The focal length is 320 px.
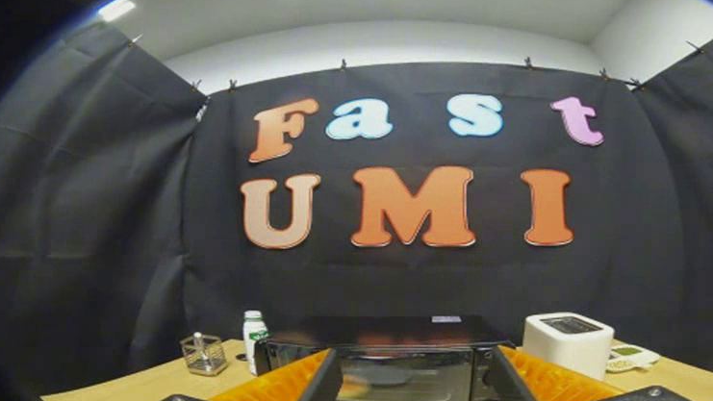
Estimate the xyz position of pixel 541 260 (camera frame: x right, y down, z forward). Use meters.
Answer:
(0.495, 0.174, 0.731)

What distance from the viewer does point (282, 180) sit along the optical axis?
998 millimetres

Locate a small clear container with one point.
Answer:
(204, 355)

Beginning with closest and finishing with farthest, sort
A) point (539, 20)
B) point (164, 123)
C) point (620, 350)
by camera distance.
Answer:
point (620, 350) → point (164, 123) → point (539, 20)

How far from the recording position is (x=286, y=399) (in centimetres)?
9.3

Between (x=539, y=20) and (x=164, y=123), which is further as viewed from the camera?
(x=539, y=20)

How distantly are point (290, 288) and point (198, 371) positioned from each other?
0.408 meters

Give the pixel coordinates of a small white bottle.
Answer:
(253, 335)

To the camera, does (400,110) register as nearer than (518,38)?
Yes

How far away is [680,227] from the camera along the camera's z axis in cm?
60.9

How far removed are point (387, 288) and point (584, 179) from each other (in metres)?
0.690

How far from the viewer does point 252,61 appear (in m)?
1.930

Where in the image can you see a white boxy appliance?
[570, 341]

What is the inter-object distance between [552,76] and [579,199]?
528mm

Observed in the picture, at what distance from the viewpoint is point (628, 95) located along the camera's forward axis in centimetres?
77.0

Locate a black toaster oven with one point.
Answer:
(390, 365)

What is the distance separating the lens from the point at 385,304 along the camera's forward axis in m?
0.813

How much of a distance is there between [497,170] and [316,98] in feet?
2.185

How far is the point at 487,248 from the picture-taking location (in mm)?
779

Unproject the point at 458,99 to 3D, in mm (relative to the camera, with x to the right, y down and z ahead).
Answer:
(305, -378, 921)

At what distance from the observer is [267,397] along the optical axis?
0.302 feet
